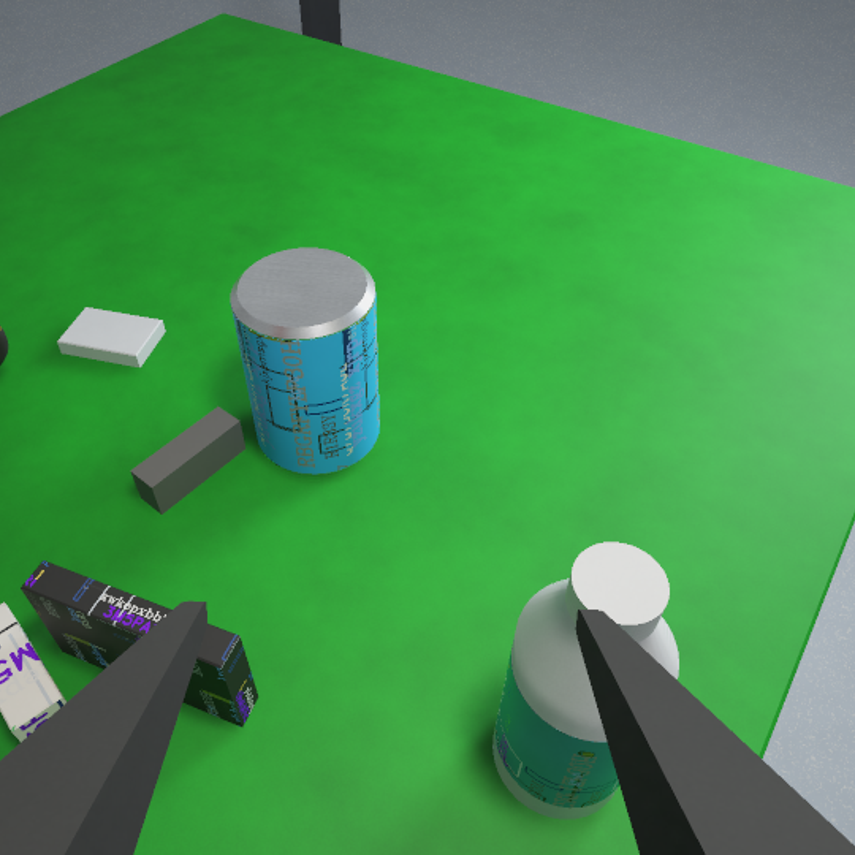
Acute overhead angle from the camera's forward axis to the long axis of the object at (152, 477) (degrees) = 37
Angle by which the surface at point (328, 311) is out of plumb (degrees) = 90
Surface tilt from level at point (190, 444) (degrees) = 1
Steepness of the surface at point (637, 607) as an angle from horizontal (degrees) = 0
